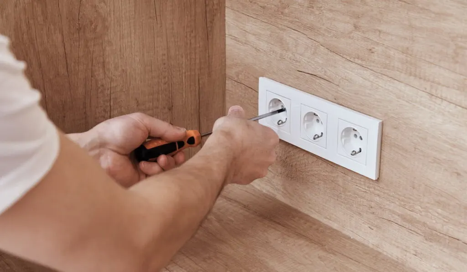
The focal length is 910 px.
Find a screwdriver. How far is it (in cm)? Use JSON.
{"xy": [179, 146], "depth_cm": 113.0}
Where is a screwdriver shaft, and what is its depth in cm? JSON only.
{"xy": [254, 119], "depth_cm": 117.9}
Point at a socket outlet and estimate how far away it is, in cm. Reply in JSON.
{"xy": [323, 128], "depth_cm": 113.7}
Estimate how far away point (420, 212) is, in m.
1.051
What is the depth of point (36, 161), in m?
0.743
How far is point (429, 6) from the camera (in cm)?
97.8
